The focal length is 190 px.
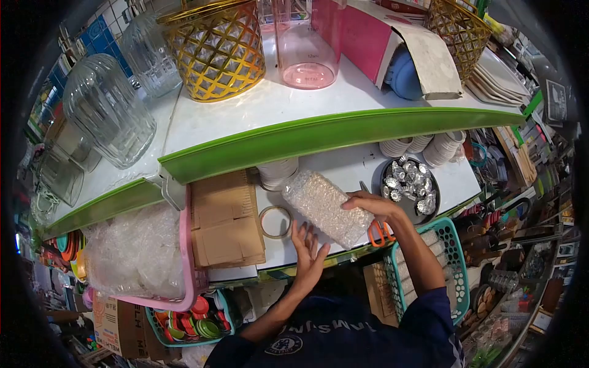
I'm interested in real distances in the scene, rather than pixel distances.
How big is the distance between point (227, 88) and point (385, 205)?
33.6 cm

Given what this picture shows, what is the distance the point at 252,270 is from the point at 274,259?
0.218ft

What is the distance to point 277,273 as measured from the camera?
0.540m

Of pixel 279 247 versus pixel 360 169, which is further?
pixel 360 169

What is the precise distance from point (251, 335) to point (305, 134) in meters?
0.424

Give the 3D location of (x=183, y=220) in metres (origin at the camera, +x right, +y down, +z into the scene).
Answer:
(-0.238, 0.079, 0.330)

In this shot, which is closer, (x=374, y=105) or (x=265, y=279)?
(x=374, y=105)

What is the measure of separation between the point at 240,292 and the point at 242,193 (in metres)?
0.842

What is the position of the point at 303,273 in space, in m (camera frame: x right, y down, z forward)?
(0.009, 0.181, 0.340)

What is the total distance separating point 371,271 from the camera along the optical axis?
1.969ft

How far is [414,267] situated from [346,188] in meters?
0.288

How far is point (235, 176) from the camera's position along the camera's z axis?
39.6 cm

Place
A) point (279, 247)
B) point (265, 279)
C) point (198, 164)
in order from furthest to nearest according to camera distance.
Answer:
point (265, 279) → point (279, 247) → point (198, 164)

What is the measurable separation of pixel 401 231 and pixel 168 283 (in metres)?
0.546

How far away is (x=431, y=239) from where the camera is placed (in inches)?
22.68

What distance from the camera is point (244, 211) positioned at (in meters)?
0.358

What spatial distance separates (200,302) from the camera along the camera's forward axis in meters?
0.546

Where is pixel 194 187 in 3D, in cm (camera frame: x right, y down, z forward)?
(-24.0, 1.2, 38.7)

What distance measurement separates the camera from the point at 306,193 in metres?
0.374

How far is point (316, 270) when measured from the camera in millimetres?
332

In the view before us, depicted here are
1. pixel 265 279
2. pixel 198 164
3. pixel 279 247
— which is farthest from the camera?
pixel 265 279

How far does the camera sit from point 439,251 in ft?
1.828
